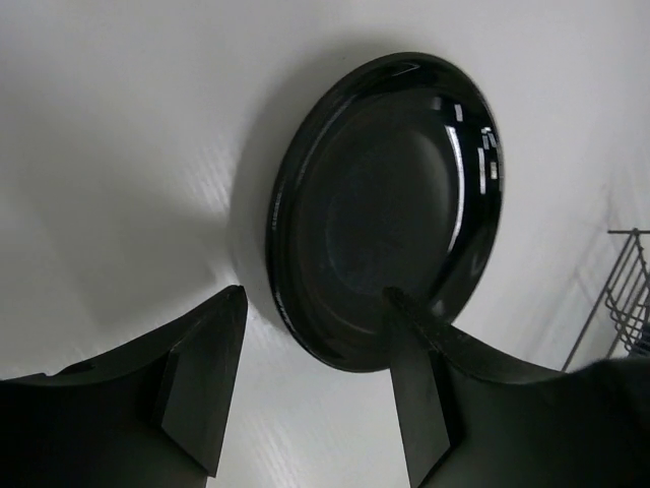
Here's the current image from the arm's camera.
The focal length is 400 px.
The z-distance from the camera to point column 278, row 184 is 15 centimetres.
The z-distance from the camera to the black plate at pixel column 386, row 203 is 19 centimetres.
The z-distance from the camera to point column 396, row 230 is 20 centimetres.
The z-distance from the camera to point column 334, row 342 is 18 centimetres.
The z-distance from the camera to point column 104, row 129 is 12 centimetres.
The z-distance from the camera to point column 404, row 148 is 19 centimetres.
